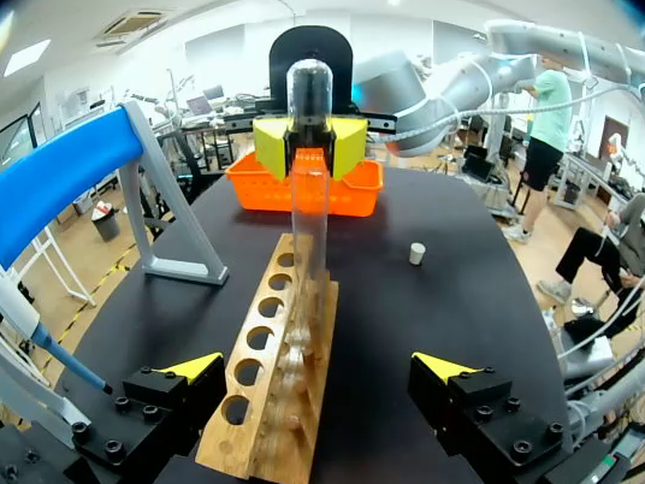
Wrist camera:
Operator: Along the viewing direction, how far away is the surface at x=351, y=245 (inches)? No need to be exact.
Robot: Close to 16 inches.
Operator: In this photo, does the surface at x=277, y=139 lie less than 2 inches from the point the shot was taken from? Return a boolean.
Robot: False
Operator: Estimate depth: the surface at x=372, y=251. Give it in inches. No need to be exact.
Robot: About 16 inches from the camera.
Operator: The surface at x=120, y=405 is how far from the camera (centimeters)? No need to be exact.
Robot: Around 5 centimeters.
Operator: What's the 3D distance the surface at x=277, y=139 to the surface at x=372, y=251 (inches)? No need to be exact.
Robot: Roughly 12 inches.
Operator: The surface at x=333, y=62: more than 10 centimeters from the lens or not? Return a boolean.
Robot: True
